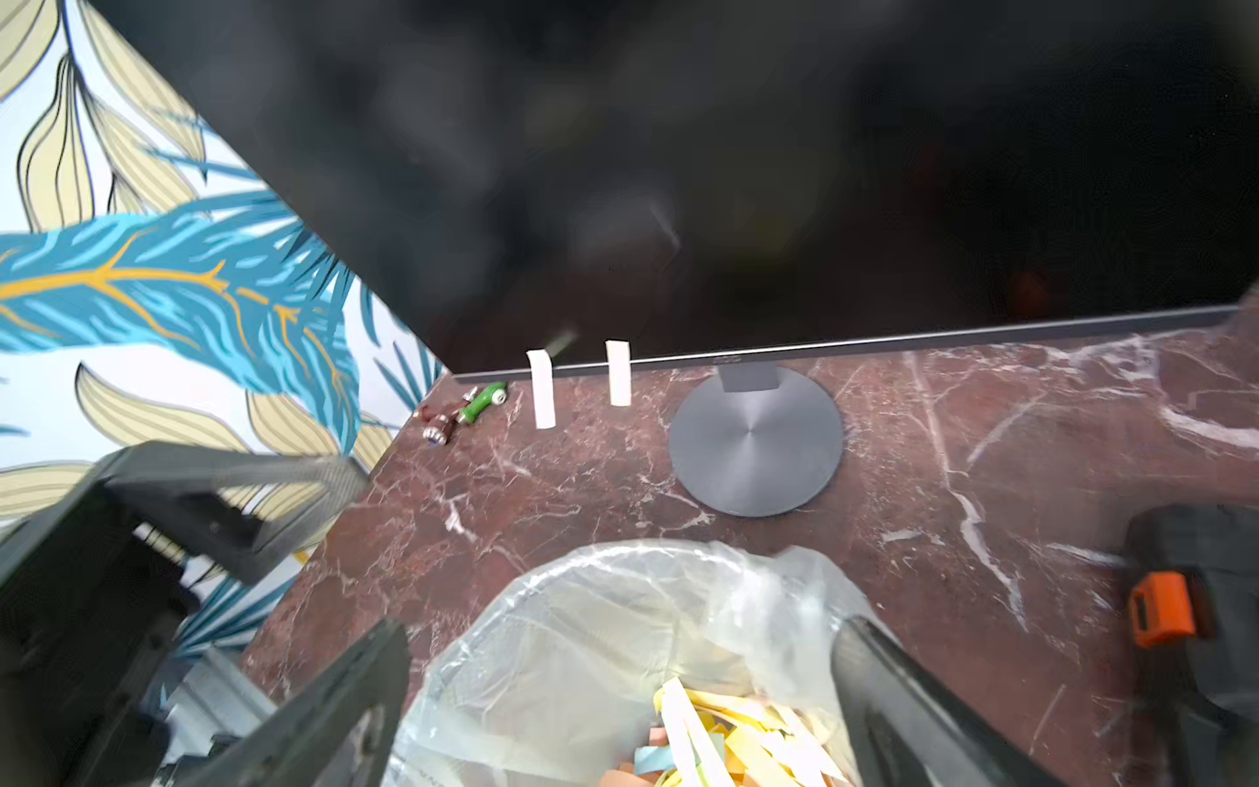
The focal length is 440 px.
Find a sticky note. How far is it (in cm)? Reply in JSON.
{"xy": [539, 362], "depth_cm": 44.1}
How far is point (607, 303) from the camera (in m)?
0.36
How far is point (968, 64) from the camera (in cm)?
20.1
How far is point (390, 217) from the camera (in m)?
0.34
